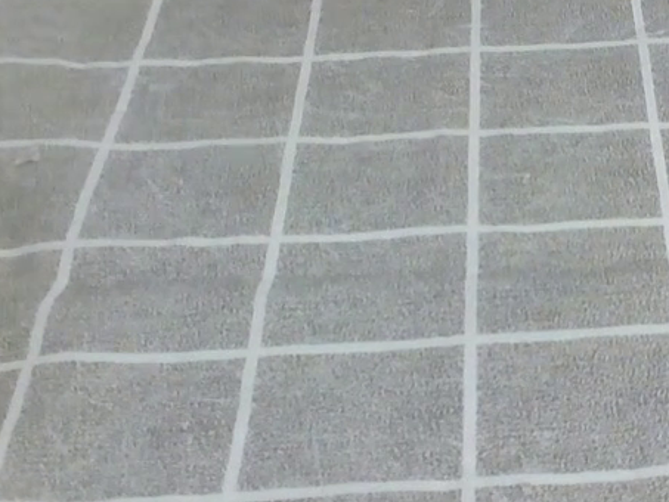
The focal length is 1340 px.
Find how much deeper pixel 483,47 is than pixel 361,337 in this image.
(A) 13.6 centimetres
(B) 23.6 centimetres
(C) 7.9 centimetres
(C)
Please report the distance between the lens and pixel 442,3.
(A) 62.8 centimetres
(B) 39.8 centimetres
(B)
From the camera, how far is pixel 313,19?
(A) 21.2 centimetres
(B) 39.9 centimetres
(B)
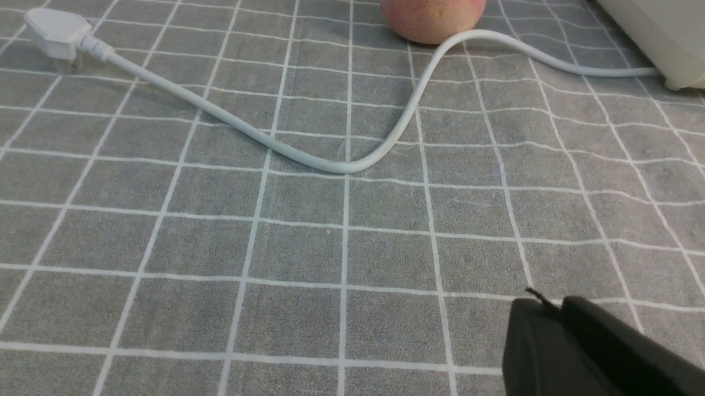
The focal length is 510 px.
Please report the distance between the lens and pixel 209,258.
(A) 15.2 centimetres
(B) 6.9 centimetres
(C) 22.5 centimetres
(D) 10.3 centimetres
(C)
From the camera, how far is pixel 566,274?
(A) 12.0 centimetres
(B) 25.5 centimetres
(C) 17.5 centimetres
(B)
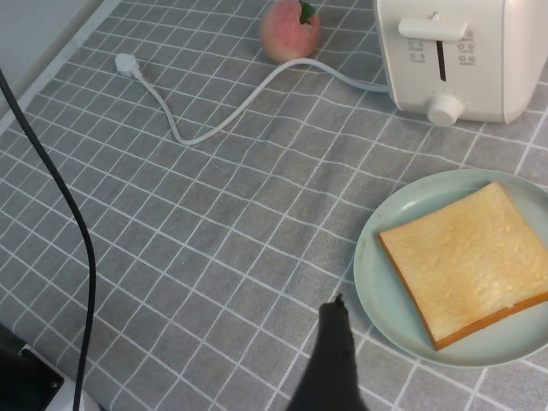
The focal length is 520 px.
Please report the distance between the lens and pixel 321,256.
(A) 14.5 centimetres
(B) 51.1 centimetres
(C) 27.2 centimetres
(B)
From the camera, how far is pixel 170,224?
(A) 41.7 centimetres
(B) 61.6 centimetres
(B)
